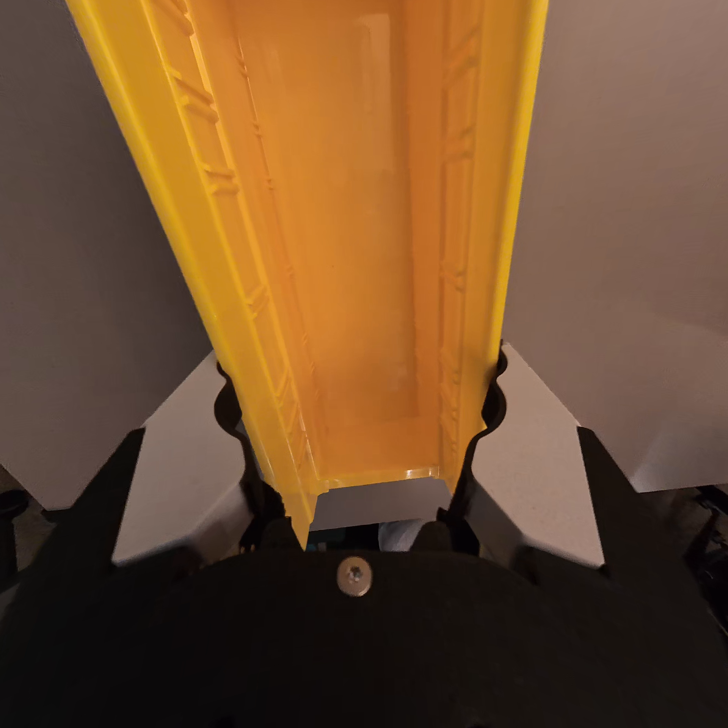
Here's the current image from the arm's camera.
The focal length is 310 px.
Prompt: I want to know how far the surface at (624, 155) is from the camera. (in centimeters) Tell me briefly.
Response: The z-distance from the camera to the surface at (624, 155) is 21.6 cm.

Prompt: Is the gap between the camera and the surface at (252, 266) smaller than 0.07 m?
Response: Nope

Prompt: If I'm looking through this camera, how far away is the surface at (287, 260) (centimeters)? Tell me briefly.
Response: Relative to the camera, the surface at (287, 260) sits at a depth of 18.9 cm.

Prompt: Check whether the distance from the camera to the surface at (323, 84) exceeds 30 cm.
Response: Nope

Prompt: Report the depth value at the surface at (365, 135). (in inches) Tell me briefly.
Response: The camera sees the surface at (365, 135) at a depth of 6.6 in.

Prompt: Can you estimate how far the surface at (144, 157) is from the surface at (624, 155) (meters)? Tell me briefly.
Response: From the surface at (624, 155) to the surface at (144, 157) it is 0.293 m.

